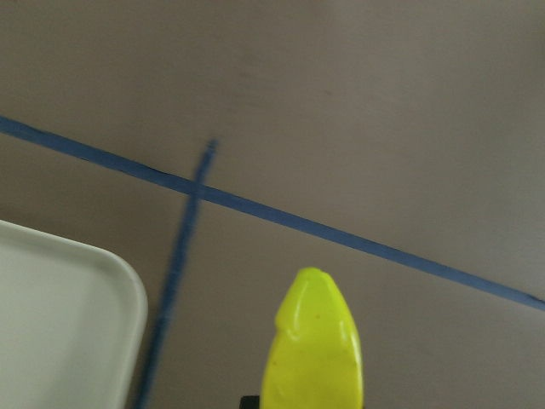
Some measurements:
what depth is pixel (26,360) at Answer: 220 millimeters
Guess how far pixel (121,383) is from the lens. Answer: 230 millimeters
So how far is pixel (42,199) from pixel (533,86)? Answer: 438 millimeters
hey which is further back, pixel (42,199) or pixel (224,83) Answer: Pixel (224,83)
Which one is less deep in the scene, pixel (533,86) or pixel (374,186)? Answer: Pixel (374,186)
How far from pixel (26,360) is pixel (121,383)? Answer: 53 millimeters
